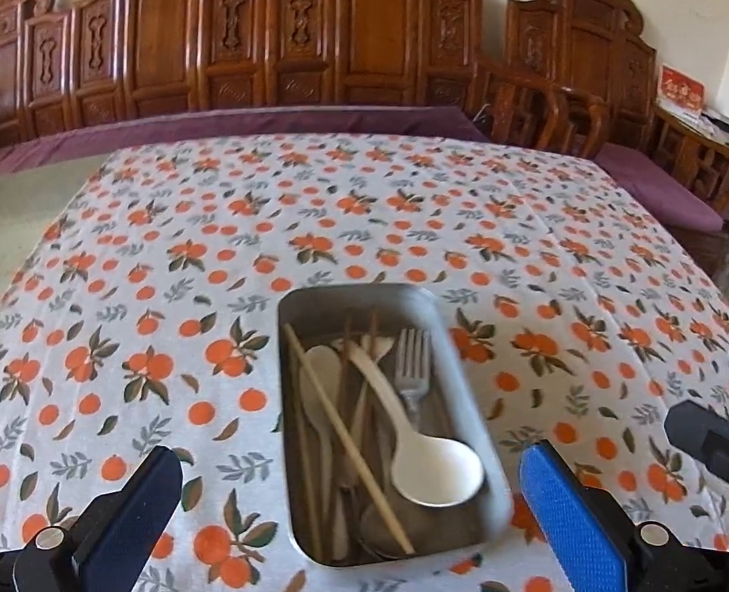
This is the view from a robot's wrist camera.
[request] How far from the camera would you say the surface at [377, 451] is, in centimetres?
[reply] 27.3 cm.
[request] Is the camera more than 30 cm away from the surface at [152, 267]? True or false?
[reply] True.
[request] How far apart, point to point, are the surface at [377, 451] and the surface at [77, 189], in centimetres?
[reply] 62.9 cm.
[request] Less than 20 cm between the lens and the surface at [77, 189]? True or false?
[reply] False.
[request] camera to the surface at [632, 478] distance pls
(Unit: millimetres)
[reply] 270 mm.
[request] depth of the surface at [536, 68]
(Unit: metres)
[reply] 1.285 m.
